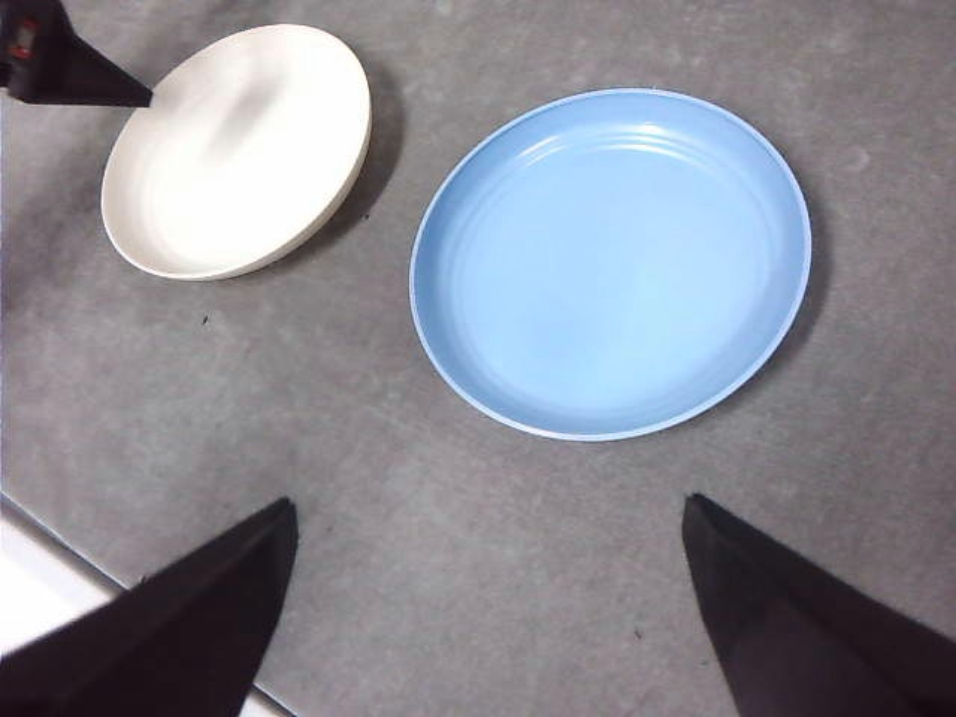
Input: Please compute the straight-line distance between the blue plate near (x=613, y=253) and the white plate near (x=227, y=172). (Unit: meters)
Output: 0.273 meters
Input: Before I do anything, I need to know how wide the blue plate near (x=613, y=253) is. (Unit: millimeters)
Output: 198 millimeters
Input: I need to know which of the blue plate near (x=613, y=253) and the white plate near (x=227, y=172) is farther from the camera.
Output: the white plate
